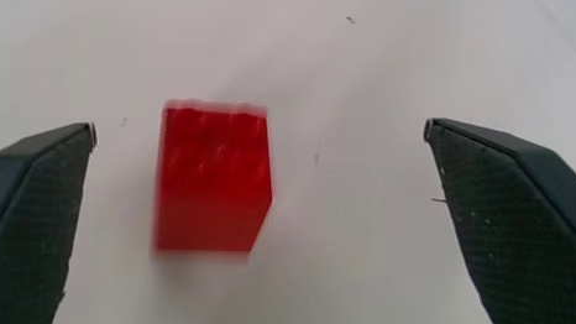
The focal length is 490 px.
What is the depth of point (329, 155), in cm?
18.5
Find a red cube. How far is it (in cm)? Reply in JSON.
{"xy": [213, 176], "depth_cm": 13.2}
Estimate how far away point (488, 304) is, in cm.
7.9
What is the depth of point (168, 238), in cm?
14.6
